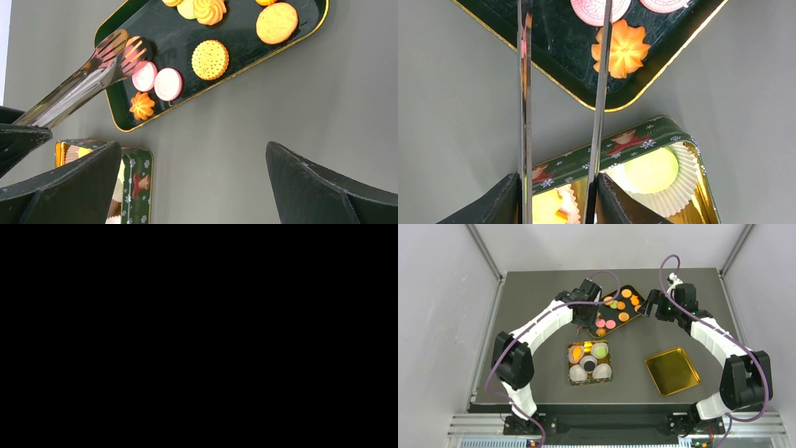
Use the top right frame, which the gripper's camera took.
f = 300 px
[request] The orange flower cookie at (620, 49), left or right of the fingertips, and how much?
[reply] 1.8 inches to the right.
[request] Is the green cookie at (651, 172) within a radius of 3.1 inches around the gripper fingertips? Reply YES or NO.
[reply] NO.
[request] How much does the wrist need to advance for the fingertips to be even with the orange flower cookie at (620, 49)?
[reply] ~4.6 inches.
